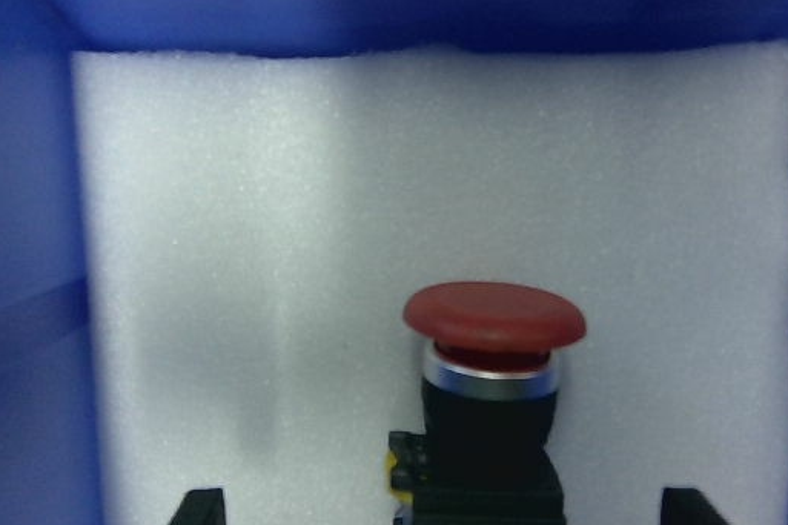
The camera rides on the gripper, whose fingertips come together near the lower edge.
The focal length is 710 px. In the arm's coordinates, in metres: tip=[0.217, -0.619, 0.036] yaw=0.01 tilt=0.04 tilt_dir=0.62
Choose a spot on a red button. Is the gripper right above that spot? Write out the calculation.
Red button: pixel (470, 316)
Going straight down, the gripper lands at: (449, 502)
Offset right in the picture ≈ 0.004 m
Offset up in the picture ≈ 0.044 m
Picture right, in the arm's axes = (cos(yaw), sin(yaw)) = (cos(0.01), sin(0.01)) = (1.000, 0.010)
Picture up, in the arm's axes = (-sin(yaw), cos(yaw)) = (-0.010, 1.000)
Move = offset right × picture right + offset up × picture up = 0.004 × (1.000, 0.010) + 0.044 × (-0.010, 1.000) = (0.004, 0.044) m
New position = tip + move = (0.217, -0.619) + (0.004, 0.044) = (0.221, -0.575) m
Length of the move = √(0.004² + 0.044²) = 0.044 m
Lined up (within 0.02 m)? 0.044 ≥ 0.02, so no
